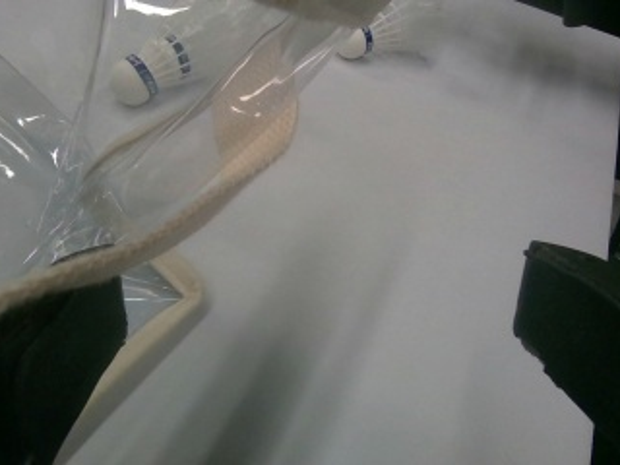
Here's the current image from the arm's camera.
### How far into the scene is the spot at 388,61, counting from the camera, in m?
0.349 m from the camera.

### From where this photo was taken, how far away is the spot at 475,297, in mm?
Approximately 208 mm.

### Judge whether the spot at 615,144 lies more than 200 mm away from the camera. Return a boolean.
true

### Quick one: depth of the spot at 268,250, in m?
Its depth is about 0.198 m.

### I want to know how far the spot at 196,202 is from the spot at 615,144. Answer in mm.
approx 315 mm

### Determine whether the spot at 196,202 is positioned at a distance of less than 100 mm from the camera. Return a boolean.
false

